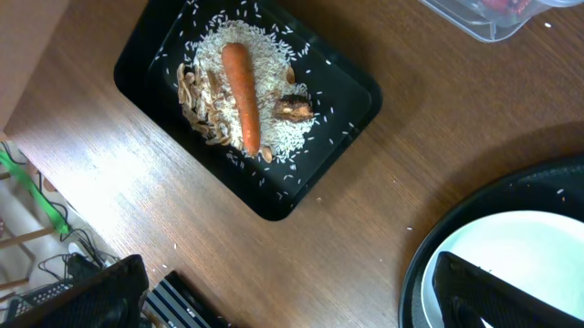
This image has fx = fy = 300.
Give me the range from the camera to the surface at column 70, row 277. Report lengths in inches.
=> Maybe 67 inches.
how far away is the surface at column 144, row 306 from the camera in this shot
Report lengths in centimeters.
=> Depth: 42 centimeters.
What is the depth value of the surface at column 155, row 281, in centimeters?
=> Somewhere near 44 centimeters.
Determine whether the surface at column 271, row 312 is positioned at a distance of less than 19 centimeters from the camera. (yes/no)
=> No.
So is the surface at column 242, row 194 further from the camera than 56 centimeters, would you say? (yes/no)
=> No.
